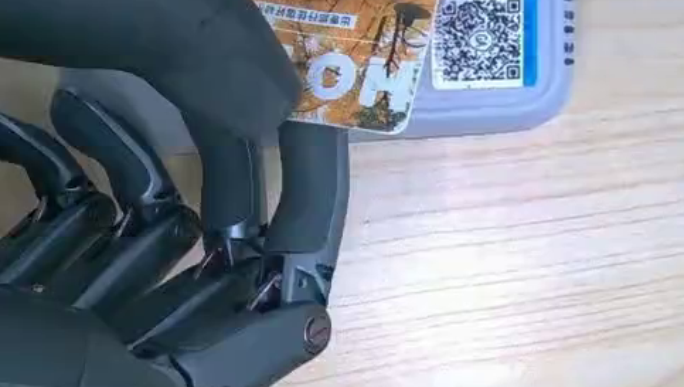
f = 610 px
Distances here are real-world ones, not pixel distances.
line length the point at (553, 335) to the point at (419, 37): 108 mm
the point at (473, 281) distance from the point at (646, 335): 57 mm
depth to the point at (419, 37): 142 mm
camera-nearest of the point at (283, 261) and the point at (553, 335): the point at (283, 261)
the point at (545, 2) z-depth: 154 mm
